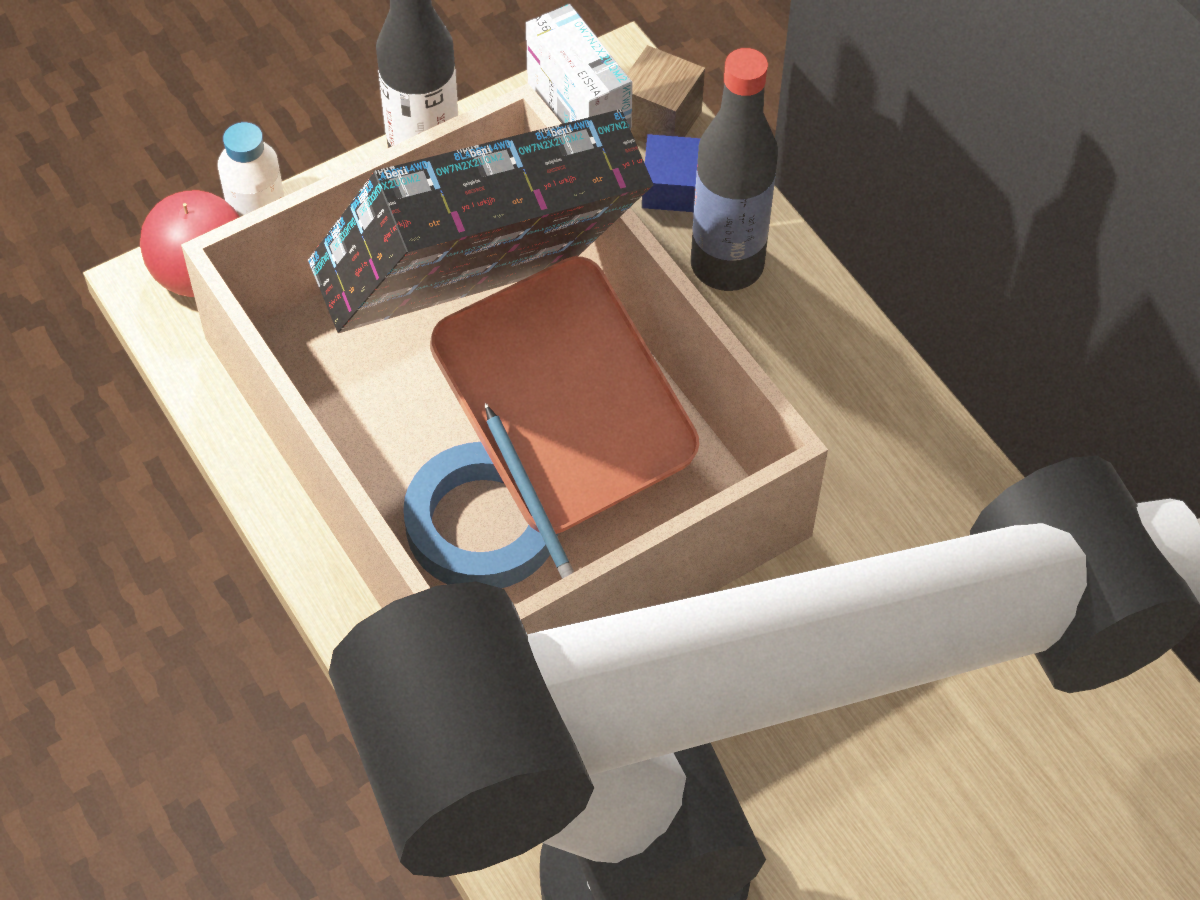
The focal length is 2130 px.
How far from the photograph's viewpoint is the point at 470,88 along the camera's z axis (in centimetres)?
302.6

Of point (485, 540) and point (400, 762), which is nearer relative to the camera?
point (400, 762)

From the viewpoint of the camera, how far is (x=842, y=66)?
1.956 metres

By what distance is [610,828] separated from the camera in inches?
47.88

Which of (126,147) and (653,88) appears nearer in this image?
(653,88)

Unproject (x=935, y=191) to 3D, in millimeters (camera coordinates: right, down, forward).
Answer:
(301, -232, 1911)

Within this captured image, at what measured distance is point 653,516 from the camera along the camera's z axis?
5.196 ft

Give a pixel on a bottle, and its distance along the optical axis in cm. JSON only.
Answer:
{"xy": [249, 169], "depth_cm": 165.9}

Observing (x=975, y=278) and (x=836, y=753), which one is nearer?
(x=836, y=753)

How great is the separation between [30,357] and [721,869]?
5.677ft

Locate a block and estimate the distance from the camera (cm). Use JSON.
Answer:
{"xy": [664, 94], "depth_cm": 174.0}

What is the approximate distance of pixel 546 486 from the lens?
60.58 inches

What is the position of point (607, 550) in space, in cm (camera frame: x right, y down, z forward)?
(0.6, 7.4, 156.8)

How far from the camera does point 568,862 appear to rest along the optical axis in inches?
55.27

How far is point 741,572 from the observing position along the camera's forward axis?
61.23 inches

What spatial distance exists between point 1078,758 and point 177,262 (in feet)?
2.513

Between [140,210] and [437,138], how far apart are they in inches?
54.10

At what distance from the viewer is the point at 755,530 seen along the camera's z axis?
4.961 feet

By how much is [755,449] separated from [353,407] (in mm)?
313
